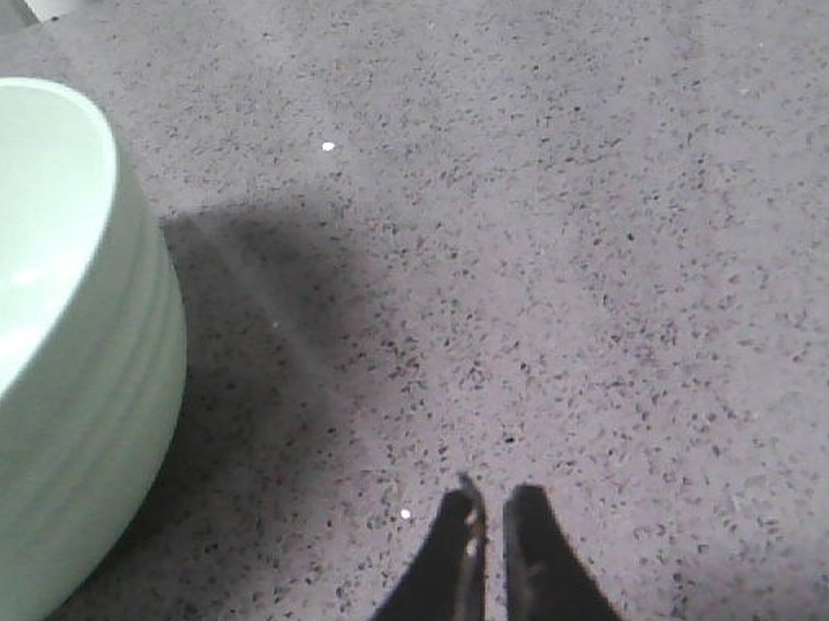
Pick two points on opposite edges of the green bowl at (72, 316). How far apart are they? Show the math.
Physical size: about 13.8 cm
Edge pixels: (71, 91), (71, 592)
Size in pixels = 592 - 91 = 501 px
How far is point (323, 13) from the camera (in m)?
0.440
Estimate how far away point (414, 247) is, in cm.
29.9
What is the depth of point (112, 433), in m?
0.189
